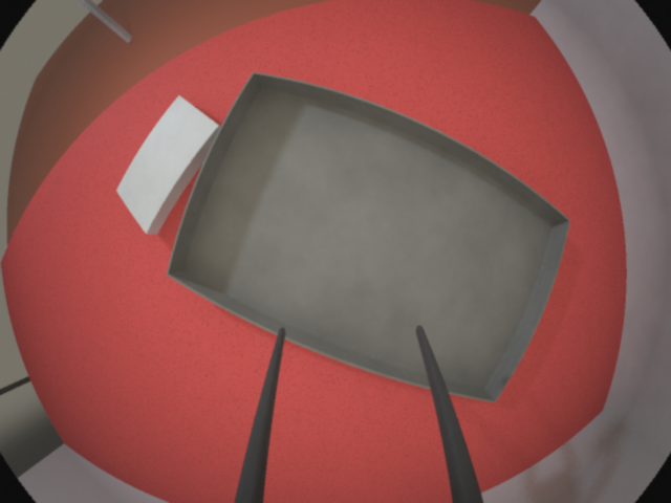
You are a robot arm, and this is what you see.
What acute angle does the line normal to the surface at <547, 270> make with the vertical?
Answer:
90°.
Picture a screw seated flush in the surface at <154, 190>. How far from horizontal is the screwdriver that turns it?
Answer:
90°.
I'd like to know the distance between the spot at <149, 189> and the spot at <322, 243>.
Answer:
203mm.
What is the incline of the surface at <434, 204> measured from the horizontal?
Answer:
0°.
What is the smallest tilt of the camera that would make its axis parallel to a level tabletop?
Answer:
87°.
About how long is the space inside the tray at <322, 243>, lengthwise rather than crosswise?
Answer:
370mm.
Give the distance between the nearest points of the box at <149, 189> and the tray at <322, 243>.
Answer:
10mm.
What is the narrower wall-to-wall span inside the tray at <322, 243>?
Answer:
216mm.
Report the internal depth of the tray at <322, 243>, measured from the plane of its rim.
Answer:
27mm.
